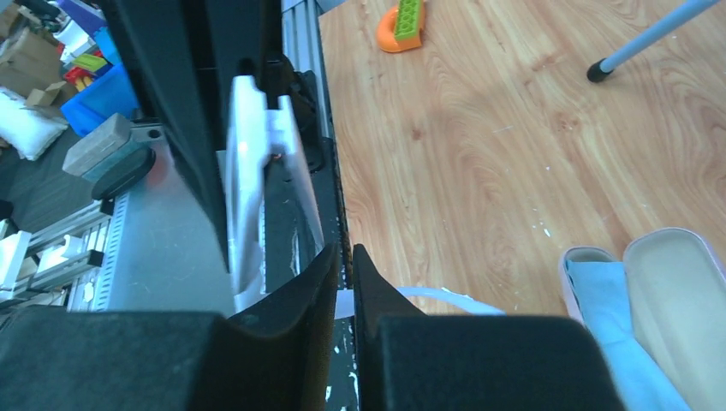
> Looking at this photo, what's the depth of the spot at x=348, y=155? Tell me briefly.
It's 51.6 centimetres away.
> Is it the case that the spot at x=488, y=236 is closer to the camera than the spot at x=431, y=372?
no
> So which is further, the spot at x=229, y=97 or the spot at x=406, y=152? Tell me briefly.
The spot at x=406, y=152 lies farther out.
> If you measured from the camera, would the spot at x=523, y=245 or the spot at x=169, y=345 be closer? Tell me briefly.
The spot at x=169, y=345 is nearer.
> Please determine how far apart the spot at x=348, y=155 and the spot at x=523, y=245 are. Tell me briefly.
approx 25.9 centimetres
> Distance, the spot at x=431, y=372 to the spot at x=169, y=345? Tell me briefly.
I'd say 2.3 centimetres.
